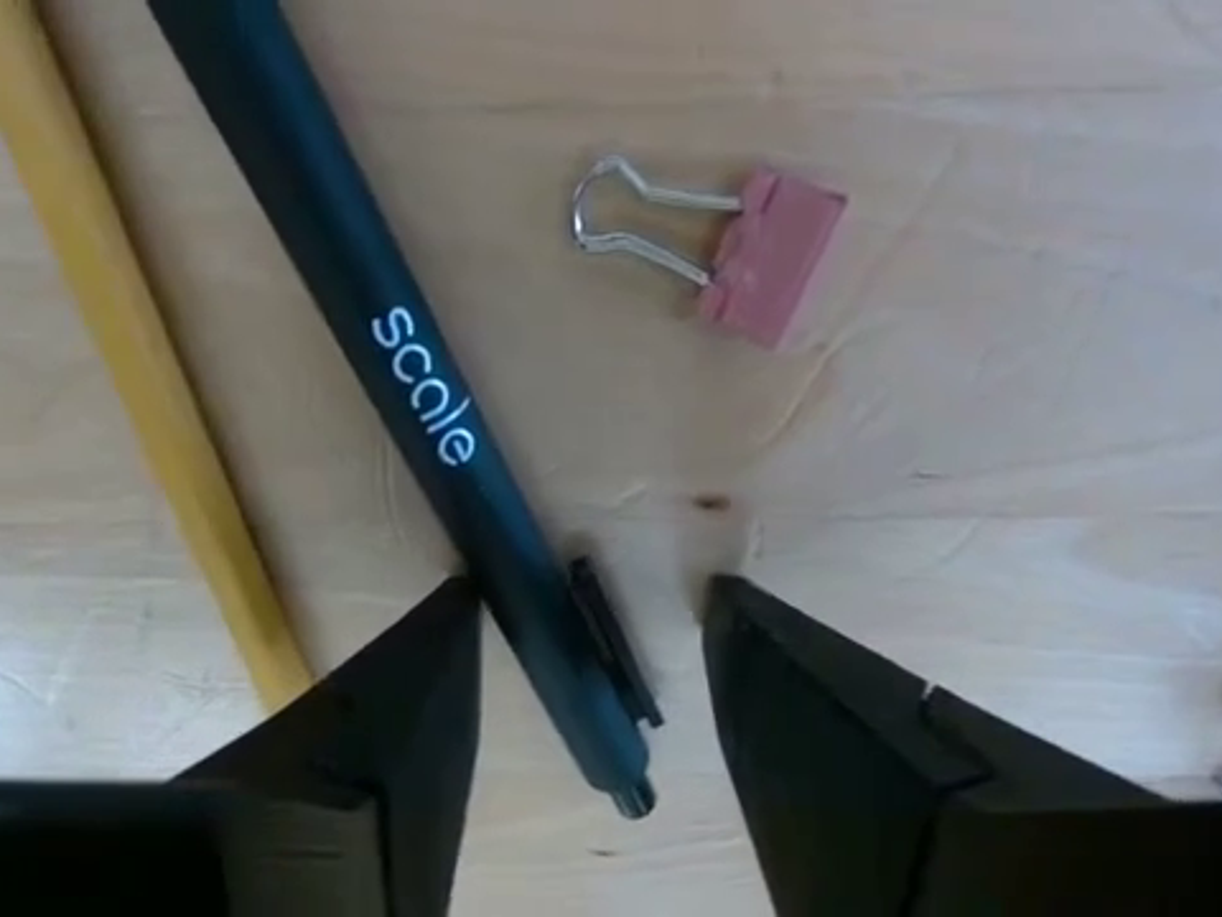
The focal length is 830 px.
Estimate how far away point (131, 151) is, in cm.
8.4
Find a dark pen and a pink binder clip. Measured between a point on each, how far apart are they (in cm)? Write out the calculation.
Dark pen: pixel (411, 383), depth ~ 9.0 cm
Pink binder clip: pixel (754, 243), depth ~ 8.7 cm
Difference in the image plane ~ 3.9 cm
Depth difference = 9.0 - 8.7 = 0.3 cm
Total distance = sqrt(difference in the image plane**2 + depth difference**2) = sqrt(3.9**2 + 0.3**2) = 3.9 cm
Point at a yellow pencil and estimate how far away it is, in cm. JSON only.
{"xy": [131, 357], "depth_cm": 9.2}
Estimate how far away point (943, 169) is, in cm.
8.2
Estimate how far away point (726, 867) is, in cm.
14.3
